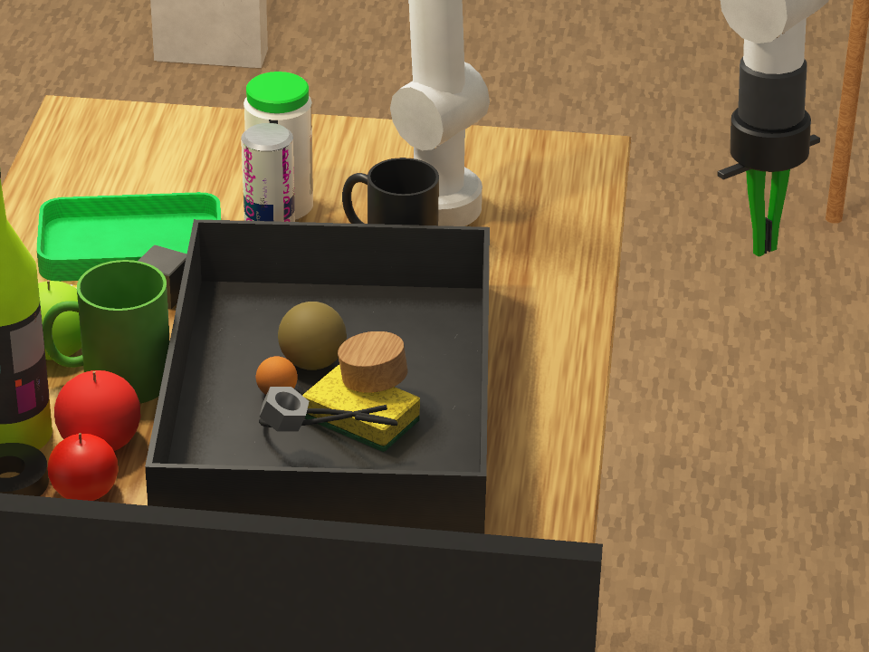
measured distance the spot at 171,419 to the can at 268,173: 0.33 metres
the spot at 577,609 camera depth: 1.78 metres
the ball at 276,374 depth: 2.30 metres
